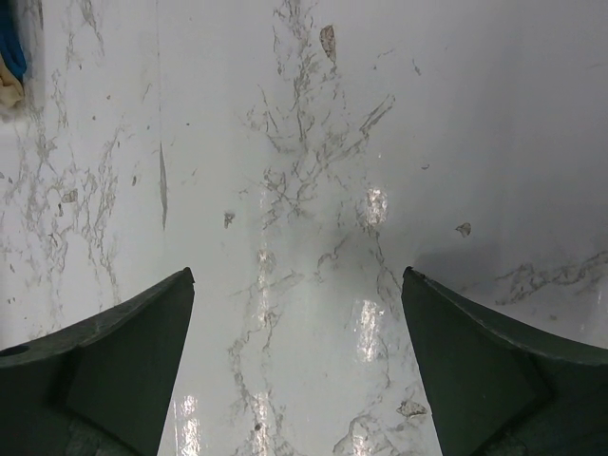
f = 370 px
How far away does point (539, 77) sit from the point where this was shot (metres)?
0.120
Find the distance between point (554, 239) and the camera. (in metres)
0.124
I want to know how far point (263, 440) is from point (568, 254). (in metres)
0.181
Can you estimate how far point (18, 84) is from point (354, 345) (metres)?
0.335
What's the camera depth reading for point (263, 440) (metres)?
0.211
